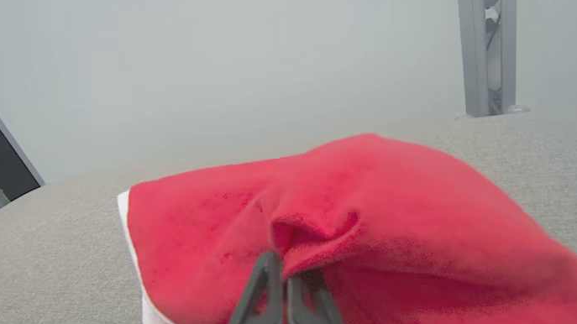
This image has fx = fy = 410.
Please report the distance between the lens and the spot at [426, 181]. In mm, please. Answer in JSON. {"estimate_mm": 104}
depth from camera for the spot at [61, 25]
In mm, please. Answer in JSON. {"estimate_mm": 781}
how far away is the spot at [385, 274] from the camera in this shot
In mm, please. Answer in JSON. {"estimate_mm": 96}
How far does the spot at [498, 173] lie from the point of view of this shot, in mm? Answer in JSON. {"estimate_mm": 276}
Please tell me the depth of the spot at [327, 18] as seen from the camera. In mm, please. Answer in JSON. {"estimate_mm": 657}
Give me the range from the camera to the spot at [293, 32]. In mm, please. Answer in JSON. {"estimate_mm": 679}
